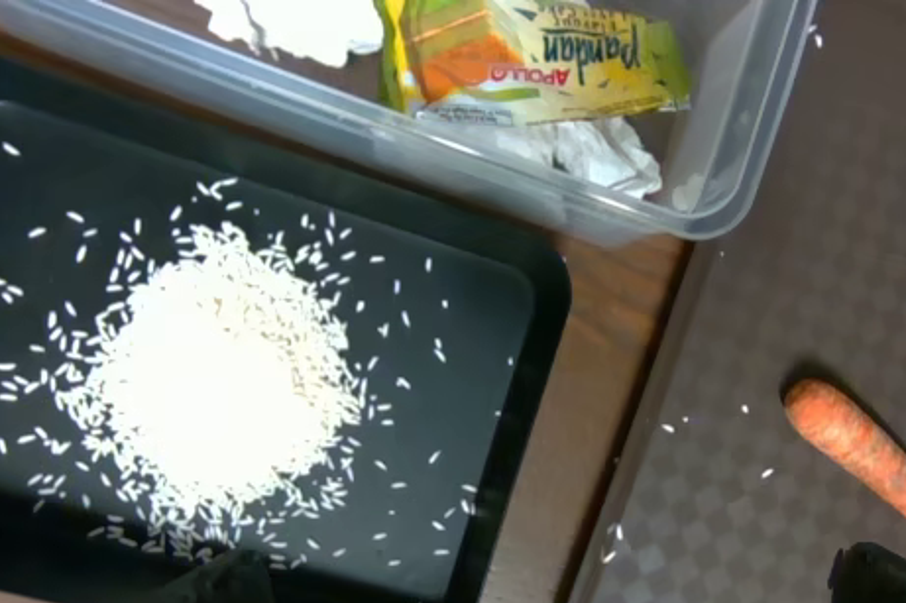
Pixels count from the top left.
Q1. If the gripper slid straight sideways into the carrot, which side of the carrot, as the camera sees it, would not take the hit, left or right?
A) left
B) right
A1. B) right

Q2. Want the carrot farther from the image centre? Push it from which side, right or left?
A) left
B) right
A2. A) left

Q3. If we cropped this photo down to only its left half, would the part of the black tray at (116, 160) still be in it?
A) no
B) yes
A3. B) yes

